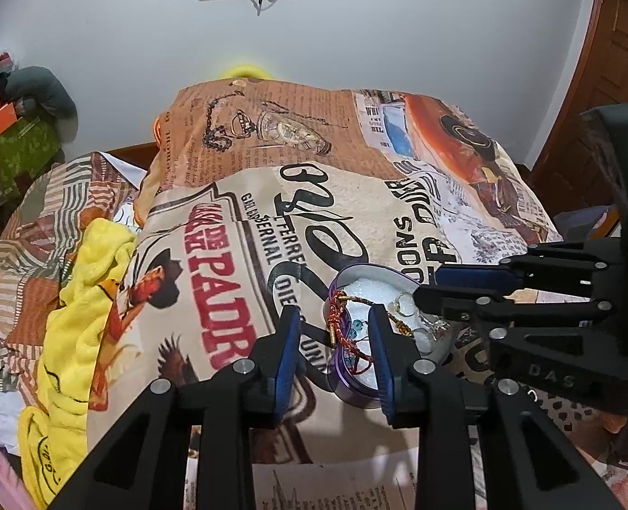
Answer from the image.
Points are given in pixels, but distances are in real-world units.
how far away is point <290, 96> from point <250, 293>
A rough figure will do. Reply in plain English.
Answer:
It's about 501 millimeters.
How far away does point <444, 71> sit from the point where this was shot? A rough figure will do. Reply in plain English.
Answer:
It's about 1131 millimeters away.
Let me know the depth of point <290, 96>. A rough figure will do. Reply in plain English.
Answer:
About 544 millimeters from the camera.
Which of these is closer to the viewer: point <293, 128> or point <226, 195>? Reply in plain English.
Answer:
Going with point <226, 195>.
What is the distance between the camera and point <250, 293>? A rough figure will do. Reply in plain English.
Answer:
Point <250, 293> sits about 209 millimeters away.
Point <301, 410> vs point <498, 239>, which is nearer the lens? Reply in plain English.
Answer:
That's point <301, 410>.
